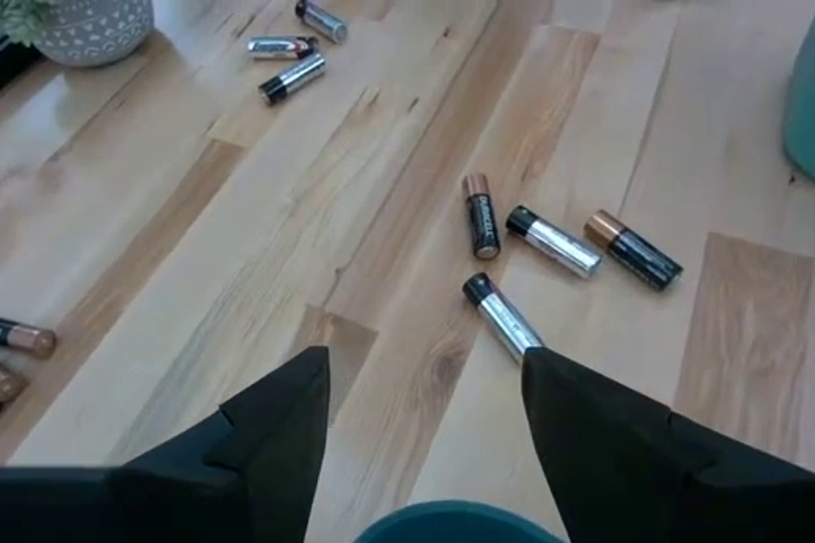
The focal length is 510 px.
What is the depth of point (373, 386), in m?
0.24
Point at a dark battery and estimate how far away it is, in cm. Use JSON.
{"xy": [634, 252], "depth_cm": 24.7}
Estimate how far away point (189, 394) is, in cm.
24.6
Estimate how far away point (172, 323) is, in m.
0.27
